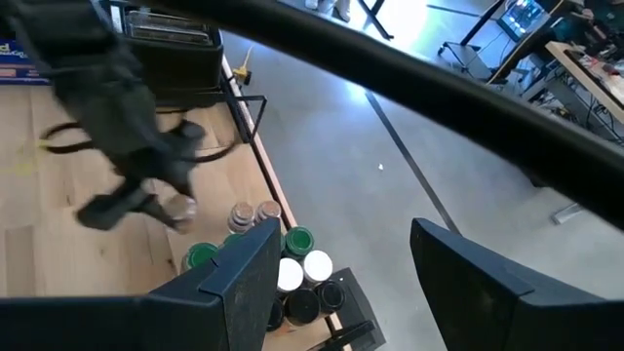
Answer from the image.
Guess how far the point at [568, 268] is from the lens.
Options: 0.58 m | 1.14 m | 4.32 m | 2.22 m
2.22 m
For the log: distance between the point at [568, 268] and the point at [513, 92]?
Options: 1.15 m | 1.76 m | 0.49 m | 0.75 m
1.76 m
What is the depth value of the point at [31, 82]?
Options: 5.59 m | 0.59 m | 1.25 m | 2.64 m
0.59 m
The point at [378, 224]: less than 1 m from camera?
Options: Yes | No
No
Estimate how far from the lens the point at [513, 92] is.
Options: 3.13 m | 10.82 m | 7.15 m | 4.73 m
3.13 m
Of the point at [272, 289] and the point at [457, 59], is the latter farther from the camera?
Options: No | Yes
Yes
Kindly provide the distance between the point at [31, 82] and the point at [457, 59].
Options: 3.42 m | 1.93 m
3.42 m
